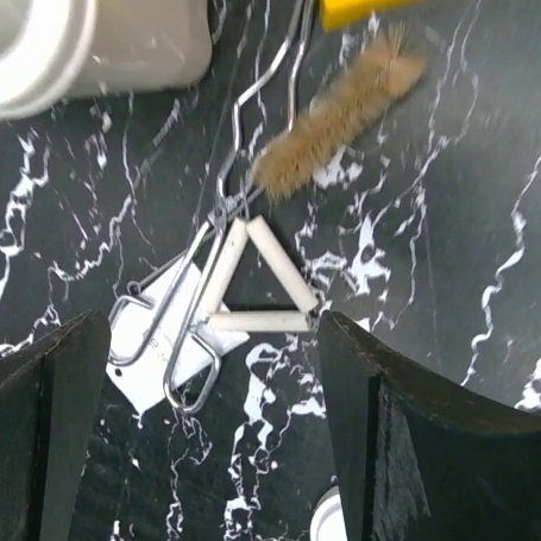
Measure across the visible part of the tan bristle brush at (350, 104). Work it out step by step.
True size ≈ 8.6 cm
Endpoints: (264, 191), (401, 54)
Size in the image = sqrt((401 - 264)^2 + (191 - 54)^2) = 194 px
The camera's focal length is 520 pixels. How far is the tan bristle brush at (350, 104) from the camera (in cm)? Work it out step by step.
Depth = focal length * true size / size in the image = 520 * 8.6 / 194 = 23.1 cm
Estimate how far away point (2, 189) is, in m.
0.34
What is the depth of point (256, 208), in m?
0.28
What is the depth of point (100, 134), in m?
0.30
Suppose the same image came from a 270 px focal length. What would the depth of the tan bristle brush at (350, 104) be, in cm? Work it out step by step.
Depth = focal length * true size / size in the image = 270 * 8.6 / 194 = 12.0 cm
